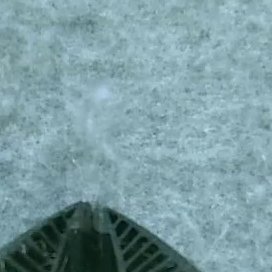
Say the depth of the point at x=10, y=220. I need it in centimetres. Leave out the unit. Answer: 14.6
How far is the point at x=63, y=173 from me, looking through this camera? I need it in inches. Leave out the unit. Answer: 5.9
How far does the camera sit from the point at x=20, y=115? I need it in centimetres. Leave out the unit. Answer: 15.5
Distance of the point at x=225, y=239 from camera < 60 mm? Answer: no
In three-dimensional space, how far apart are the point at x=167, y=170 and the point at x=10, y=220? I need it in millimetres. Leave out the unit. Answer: 54
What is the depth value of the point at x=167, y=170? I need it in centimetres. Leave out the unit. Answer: 15.1
